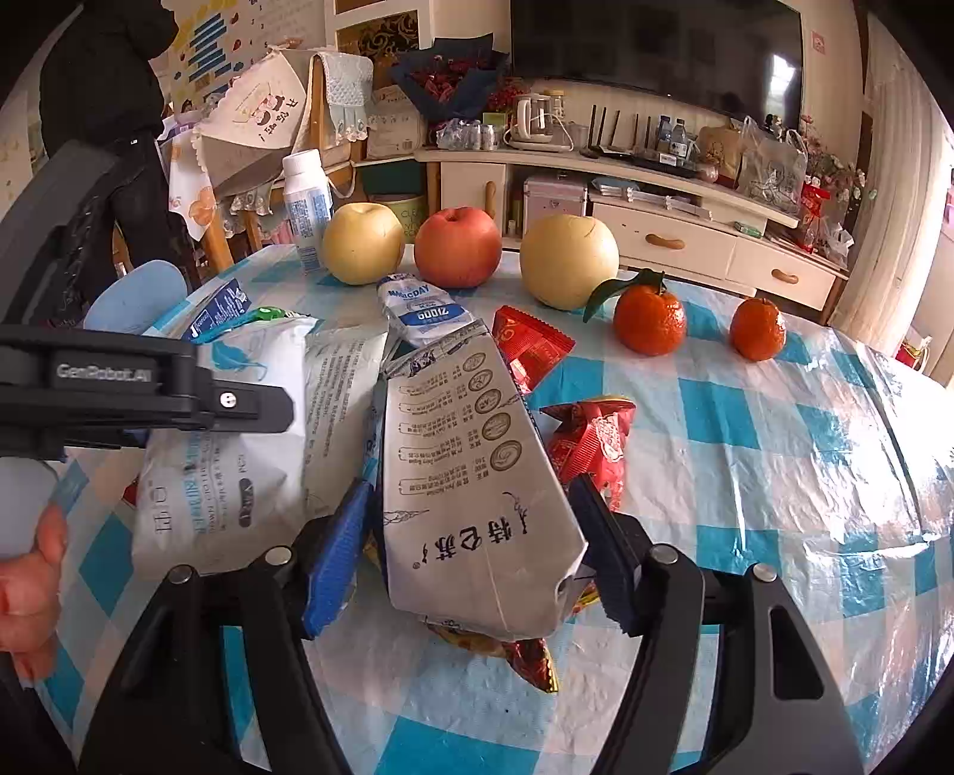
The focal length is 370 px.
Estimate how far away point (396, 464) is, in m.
0.123
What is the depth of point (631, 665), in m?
0.105
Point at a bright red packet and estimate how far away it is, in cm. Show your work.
Pixel: (531, 346)
Endpoints: (494, 315), (551, 369)
Size in the image = √((551 - 494)² + (369 - 315)²) = 79 px
Real size ≈ 4.7 cm
Depth = focal length × real size / size in the image = 370 × 4.7 / 79 = 22.0 cm
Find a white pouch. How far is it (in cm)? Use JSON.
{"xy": [220, 499], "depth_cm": 11.0}
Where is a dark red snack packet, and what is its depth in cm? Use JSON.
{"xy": [588, 442], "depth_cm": 15.4}
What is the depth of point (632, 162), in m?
1.038
